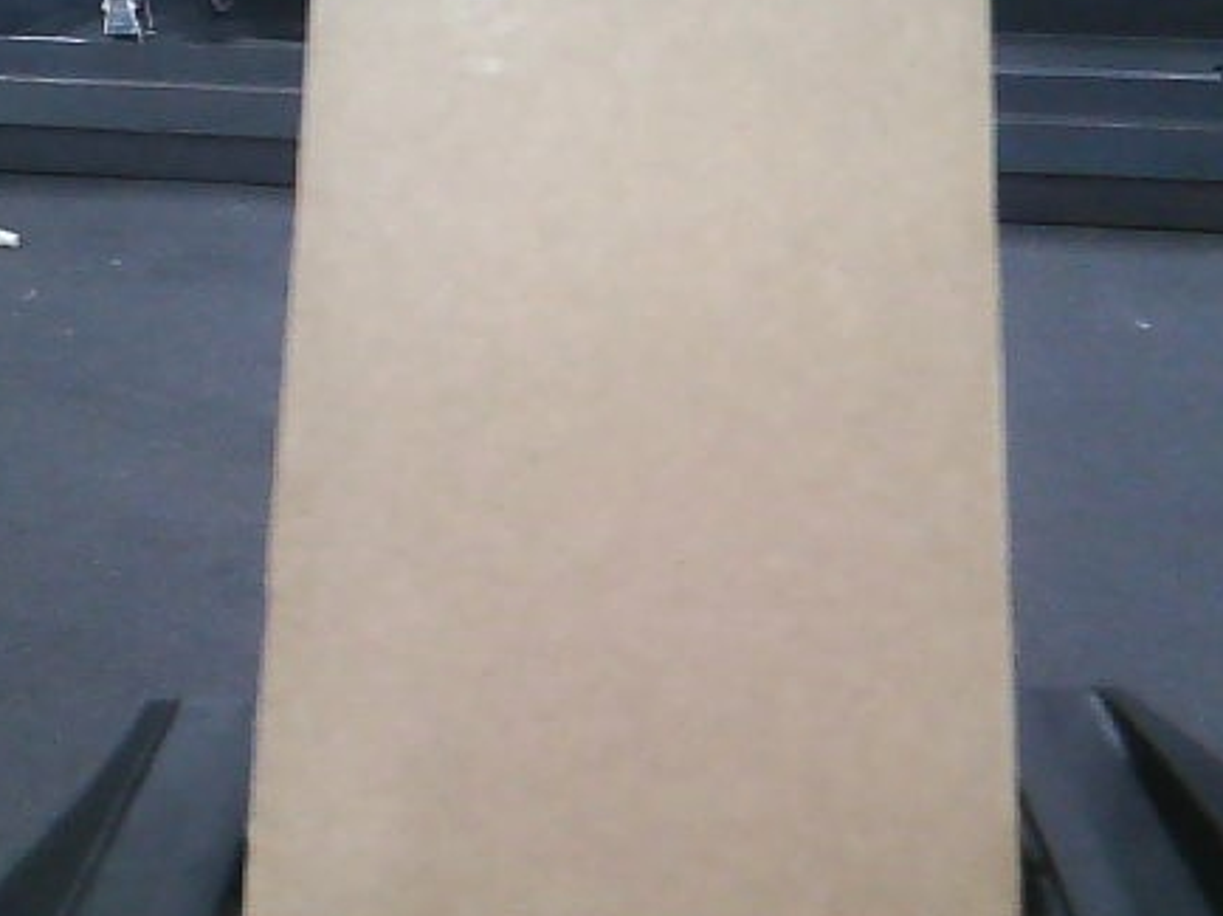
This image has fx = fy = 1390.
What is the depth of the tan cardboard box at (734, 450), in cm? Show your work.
Real span ≈ 4.5 cm
Edge pixels: (277, 450), (1004, 450)
Apparent span = 1004 − 277 = 727 px
Distance = focal length × real span / apparent span = 1390 × 4.5 / 727 = 8.6 cm
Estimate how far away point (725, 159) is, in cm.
9.0
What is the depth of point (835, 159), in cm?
9.0
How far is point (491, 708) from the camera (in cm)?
8.5
